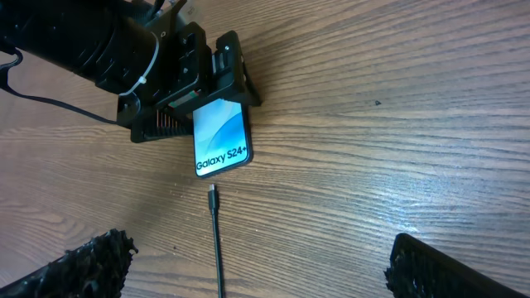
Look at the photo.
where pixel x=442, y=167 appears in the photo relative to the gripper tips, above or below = above
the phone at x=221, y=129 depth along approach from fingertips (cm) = 21
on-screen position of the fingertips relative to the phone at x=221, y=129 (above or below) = below
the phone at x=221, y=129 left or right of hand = left
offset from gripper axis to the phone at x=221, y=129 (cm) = left: 5, down: 4
